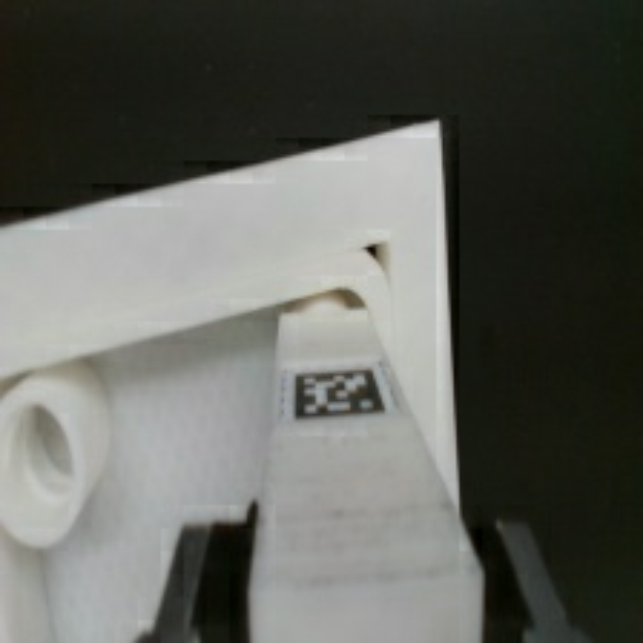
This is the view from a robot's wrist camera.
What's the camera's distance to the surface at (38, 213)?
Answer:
Around 173mm
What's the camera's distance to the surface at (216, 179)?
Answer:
Around 151mm
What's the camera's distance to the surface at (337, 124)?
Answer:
Around 178mm
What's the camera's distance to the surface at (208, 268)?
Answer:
Around 154mm
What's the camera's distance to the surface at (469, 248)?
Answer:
Around 188mm
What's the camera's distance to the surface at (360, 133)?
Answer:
Around 179mm
